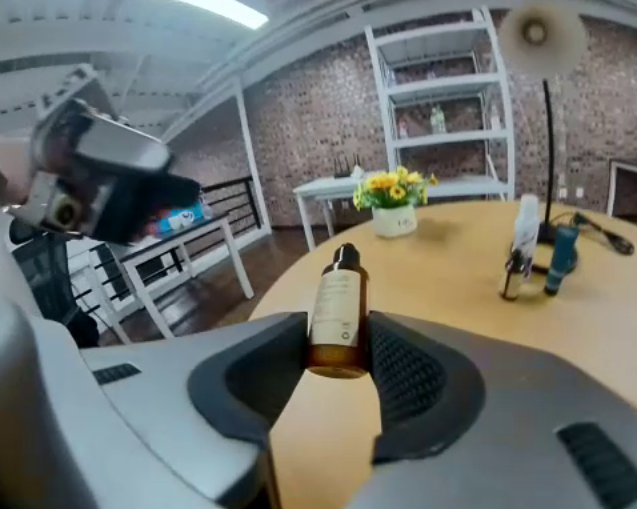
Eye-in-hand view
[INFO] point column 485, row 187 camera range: 1.2 metres
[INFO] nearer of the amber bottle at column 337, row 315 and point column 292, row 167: the amber bottle at column 337, row 315
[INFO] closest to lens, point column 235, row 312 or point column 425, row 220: point column 425, row 220
